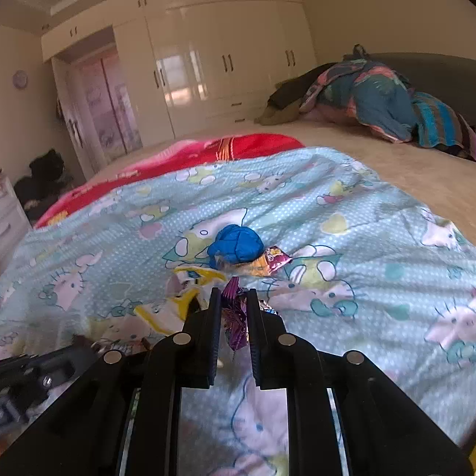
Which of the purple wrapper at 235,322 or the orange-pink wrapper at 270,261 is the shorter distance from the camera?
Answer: purple wrapper
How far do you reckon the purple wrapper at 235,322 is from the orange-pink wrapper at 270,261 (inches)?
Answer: 4.9
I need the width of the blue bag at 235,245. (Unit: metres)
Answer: 0.069
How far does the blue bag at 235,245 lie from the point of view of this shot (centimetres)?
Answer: 26.4
